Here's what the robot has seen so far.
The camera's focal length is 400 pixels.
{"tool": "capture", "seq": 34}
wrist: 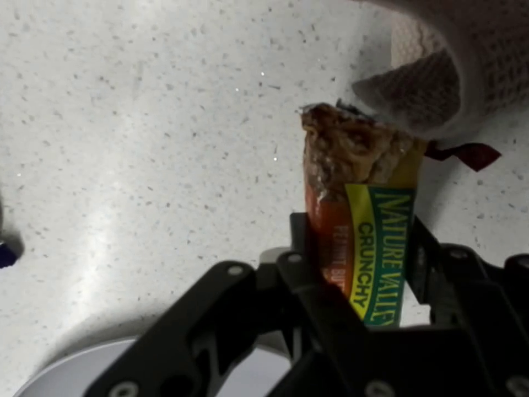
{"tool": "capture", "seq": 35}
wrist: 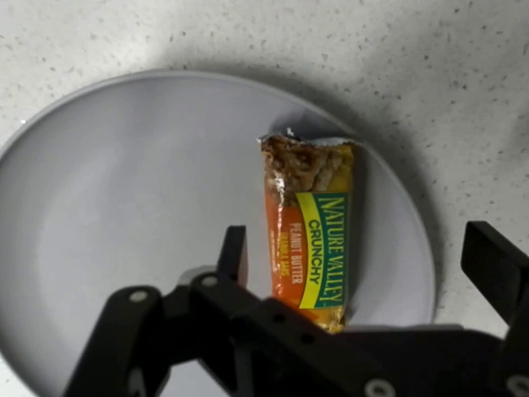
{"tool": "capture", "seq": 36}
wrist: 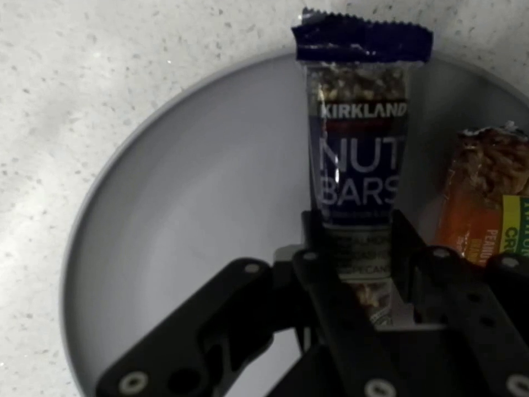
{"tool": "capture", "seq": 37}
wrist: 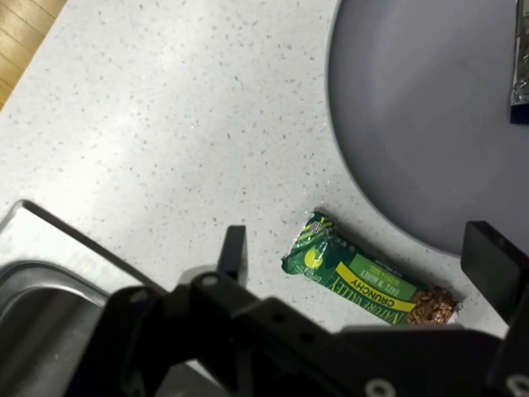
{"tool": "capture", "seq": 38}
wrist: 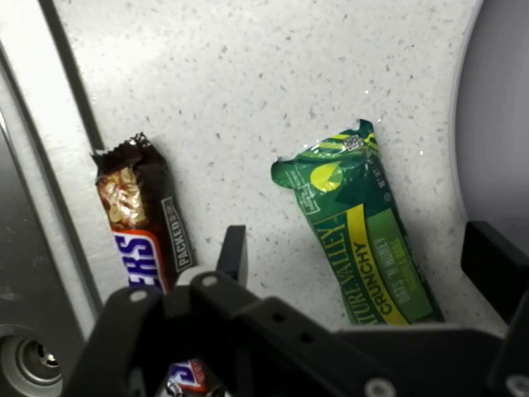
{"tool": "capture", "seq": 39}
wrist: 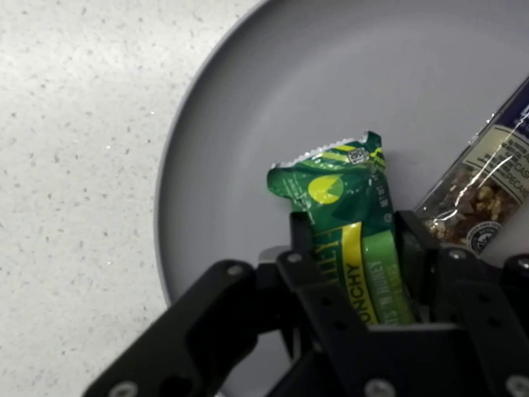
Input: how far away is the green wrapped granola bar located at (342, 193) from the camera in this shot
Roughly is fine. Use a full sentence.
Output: In camera coordinates, the green wrapped granola bar located at (342, 193) has a depth of 160 millimetres.
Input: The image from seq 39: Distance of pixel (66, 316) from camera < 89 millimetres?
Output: No.
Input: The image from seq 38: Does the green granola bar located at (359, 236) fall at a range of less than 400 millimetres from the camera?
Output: Yes.
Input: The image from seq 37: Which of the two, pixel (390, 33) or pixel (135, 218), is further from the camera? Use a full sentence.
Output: Of pixel (390, 33) and pixel (135, 218), the one with the larger depth is pixel (135, 218).
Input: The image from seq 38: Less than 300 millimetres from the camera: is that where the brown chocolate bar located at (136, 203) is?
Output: Yes.
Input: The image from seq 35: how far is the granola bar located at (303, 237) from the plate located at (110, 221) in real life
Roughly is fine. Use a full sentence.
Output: The 3D distance between the plate located at (110, 221) and the granola bar located at (303, 237) comes to 112 millimetres.
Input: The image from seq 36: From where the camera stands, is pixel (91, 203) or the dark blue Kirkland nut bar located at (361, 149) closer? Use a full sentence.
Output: Of pixel (91, 203) and the dark blue Kirkland nut bar located at (361, 149), the lower depth value goes to the dark blue Kirkland nut bar located at (361, 149).
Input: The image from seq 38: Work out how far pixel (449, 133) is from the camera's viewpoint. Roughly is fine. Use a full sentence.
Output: From the lens, pixel (449, 133) is about 172 millimetres away.
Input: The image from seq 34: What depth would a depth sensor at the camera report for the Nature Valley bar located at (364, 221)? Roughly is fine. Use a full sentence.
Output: The camera is separated from the Nature Valley bar located at (364, 221) by 144 millimetres.
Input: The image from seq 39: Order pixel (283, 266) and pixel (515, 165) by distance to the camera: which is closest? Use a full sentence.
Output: Of the two, pixel (283, 266) and pixel (515, 165), the one nearest the camera is pixel (283, 266).
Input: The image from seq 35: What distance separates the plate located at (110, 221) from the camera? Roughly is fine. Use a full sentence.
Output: Along the camera's viewing axis, the plate located at (110, 221) is 234 millimetres out.
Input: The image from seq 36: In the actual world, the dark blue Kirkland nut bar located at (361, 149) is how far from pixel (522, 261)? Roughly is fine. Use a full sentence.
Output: distance from the dark blue Kirkland nut bar located at (361, 149) to pixel (522, 261) is roughly 60 millimetres
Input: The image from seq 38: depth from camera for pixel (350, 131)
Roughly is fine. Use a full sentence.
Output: The scene depth at pixel (350, 131) is 188 millimetres.
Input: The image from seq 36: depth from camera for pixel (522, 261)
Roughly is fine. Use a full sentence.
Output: The scene depth at pixel (522, 261) is 118 millimetres.
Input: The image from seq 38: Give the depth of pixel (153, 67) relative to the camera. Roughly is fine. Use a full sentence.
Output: The range from the camera to pixel (153, 67) is 200 millimetres.
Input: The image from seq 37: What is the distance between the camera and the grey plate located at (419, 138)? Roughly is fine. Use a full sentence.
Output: The distance from the camera to the grey plate located at (419, 138) is 277 millimetres.
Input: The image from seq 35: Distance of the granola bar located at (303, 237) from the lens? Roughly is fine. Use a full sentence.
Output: Relative to the camera, the granola bar located at (303, 237) sits at a depth of 200 millimetres.
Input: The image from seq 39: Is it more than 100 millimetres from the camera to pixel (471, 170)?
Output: Yes.
